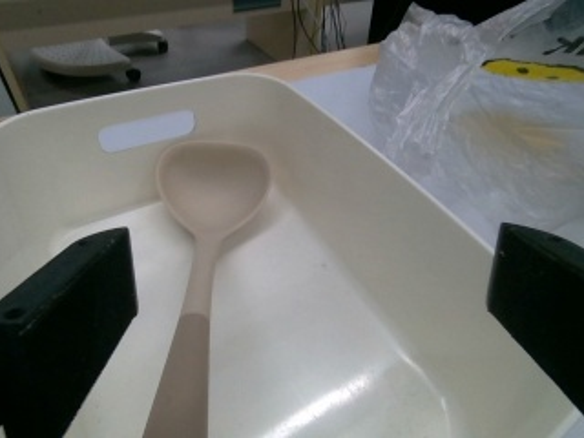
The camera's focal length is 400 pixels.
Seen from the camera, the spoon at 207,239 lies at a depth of 10.4 inches.
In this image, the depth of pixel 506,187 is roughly 14.7 inches.
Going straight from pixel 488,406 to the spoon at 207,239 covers 7.3 inches.
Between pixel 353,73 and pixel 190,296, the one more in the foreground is pixel 190,296.
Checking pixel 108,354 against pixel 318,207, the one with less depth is pixel 108,354.
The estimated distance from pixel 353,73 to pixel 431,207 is 14.5 inches.
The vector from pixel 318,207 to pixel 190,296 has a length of 5.3 inches.
